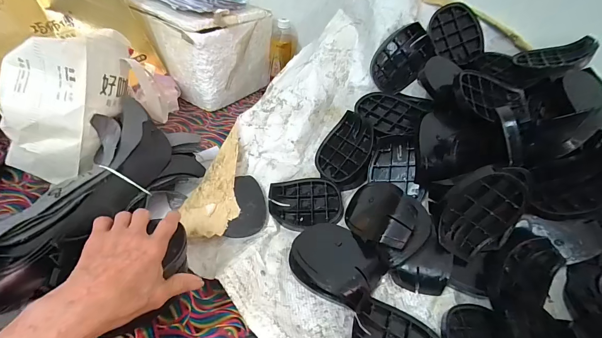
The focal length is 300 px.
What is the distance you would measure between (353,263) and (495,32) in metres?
0.525

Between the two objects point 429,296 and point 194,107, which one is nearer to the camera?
point 429,296

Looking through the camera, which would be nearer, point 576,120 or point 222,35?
point 576,120

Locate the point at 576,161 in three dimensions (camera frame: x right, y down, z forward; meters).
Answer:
(0.398, -0.010, 0.439)

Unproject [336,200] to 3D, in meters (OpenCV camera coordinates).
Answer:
(0.058, 0.051, 0.492)

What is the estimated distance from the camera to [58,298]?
253 millimetres

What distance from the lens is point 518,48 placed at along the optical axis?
1.921ft

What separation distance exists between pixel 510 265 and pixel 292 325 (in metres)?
0.296

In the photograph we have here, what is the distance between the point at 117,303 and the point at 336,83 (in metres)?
0.523

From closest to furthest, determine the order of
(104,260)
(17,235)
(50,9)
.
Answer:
1. (104,260)
2. (17,235)
3. (50,9)

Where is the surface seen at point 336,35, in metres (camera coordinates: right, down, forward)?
(0.073, -0.280, 0.635)

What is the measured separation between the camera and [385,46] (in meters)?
0.598

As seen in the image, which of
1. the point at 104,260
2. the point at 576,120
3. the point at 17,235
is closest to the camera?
the point at 104,260

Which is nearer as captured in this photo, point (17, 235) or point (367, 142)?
point (17, 235)

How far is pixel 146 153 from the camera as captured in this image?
1.651 feet

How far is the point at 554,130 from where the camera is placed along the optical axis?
0.446 metres

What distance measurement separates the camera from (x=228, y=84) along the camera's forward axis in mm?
757

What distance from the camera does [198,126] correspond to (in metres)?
0.713

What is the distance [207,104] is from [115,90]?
0.261m

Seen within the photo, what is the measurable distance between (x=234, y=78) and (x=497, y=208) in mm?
638

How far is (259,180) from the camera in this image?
540 millimetres

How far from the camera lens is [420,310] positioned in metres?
0.407

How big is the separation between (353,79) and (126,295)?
54.7 centimetres
